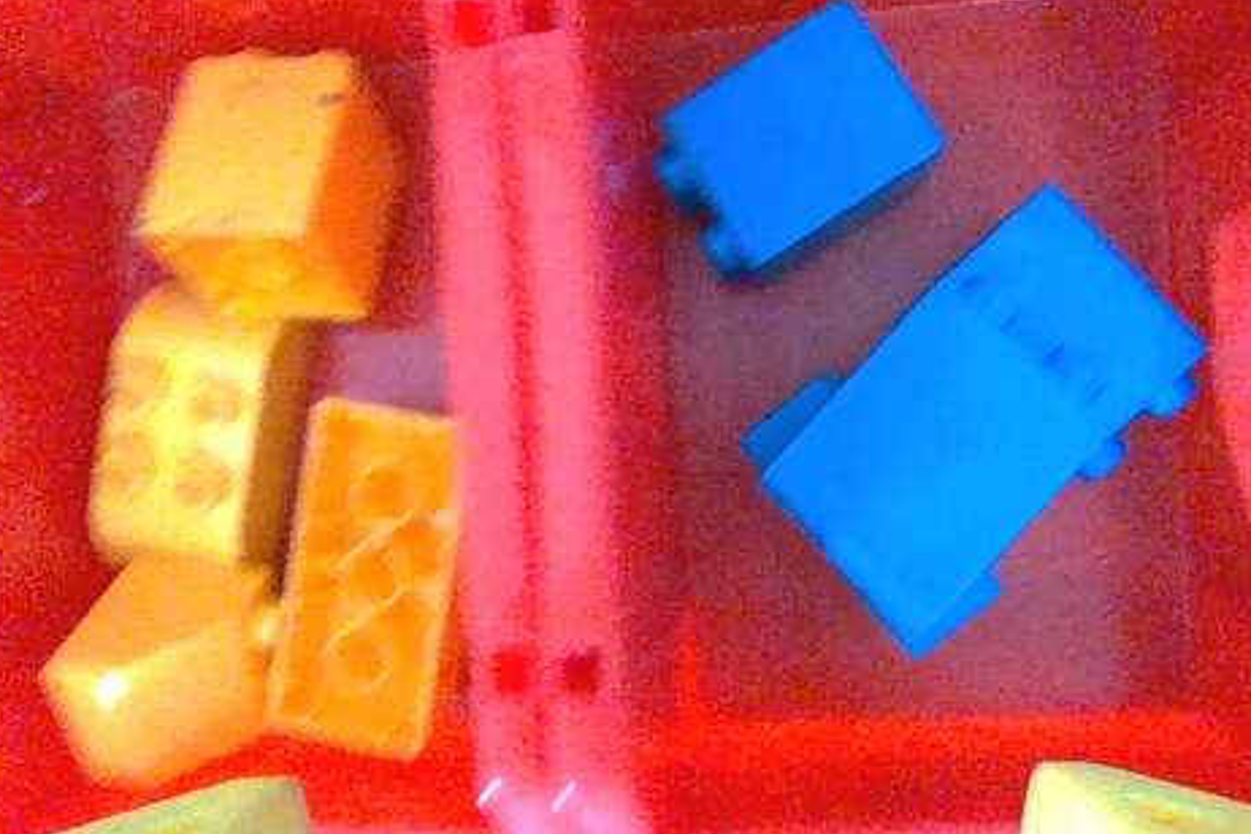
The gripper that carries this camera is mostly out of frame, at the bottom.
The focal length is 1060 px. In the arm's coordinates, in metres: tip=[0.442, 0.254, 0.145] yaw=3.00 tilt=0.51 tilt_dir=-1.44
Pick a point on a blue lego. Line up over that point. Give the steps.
Blue lego: pixel (913, 464)
Where the gripper would land: (753, 624)
Gap right in the image ≈ 0.027 m
Gap up in the image ≈ 0.031 m
Image right, in the arm's axes = (cos(yaw), sin(yaw)) = (cos(3.00), sin(3.00)) = (-0.990, 0.141)
Image up, in the arm's axes = (-sin(yaw), cos(yaw)) = (-0.141, -0.990)
Move = gap right * image right + gap up * image up = 0.027 * (-0.990, 0.141) + 0.031 * (-0.141, -0.990) = (-0.031, -0.027) m
Target = tip + move = (0.442, 0.254) + (-0.031, -0.027) = (0.411, 0.227) m
Length of the move = sqrt((-0.031)^2 + (-0.027)^2) = 0.041 m
Lined up to begin with (within 0.02 m)? 0.041 >= 0.02, so no
